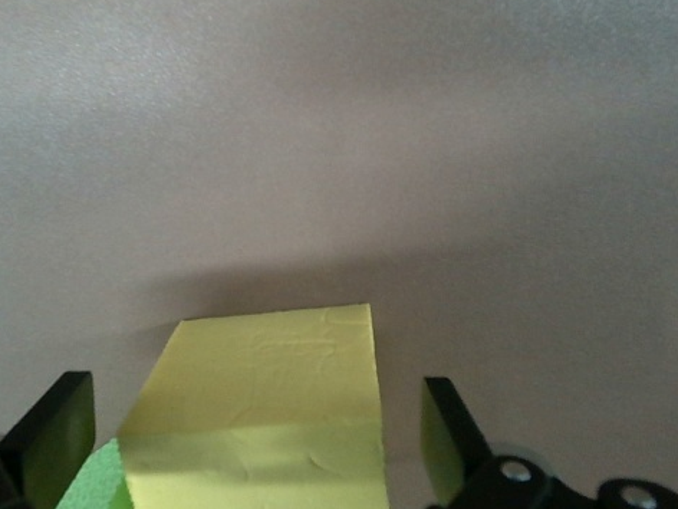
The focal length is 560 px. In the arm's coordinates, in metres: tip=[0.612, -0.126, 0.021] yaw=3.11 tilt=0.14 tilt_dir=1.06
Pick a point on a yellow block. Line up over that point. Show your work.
Yellow block: at (252, 429)
Where the gripper would land: (258, 405)
Gap right in the image ≈ 0.004 m
Gap up in the image ≈ 0.015 m (measured in the arm's xy plane; from this camera angle, the point appears below the landing spot)
Image right, in the arm's axes = (cos(yaw), sin(yaw)) = (cos(3.11), sin(3.11)) = (-1.000, 0.032)
Image up, in the arm's axes = (-sin(yaw), cos(yaw)) = (-0.032, -1.000)
Move = gap right · image right + gap up · image up = 0.004 · (-1.000, 0.032) + 0.015 · (-0.032, -1.000) = (-0.004, -0.015) m
Target = tip + move = (0.612, -0.126) + (-0.004, -0.015) = (0.608, -0.141) m
Distance to move = √((-0.004)² + (-0.015)²) = 0.016 m
Lined up before the move (within 0.02 m)? 0.016 < 0.02, so yes
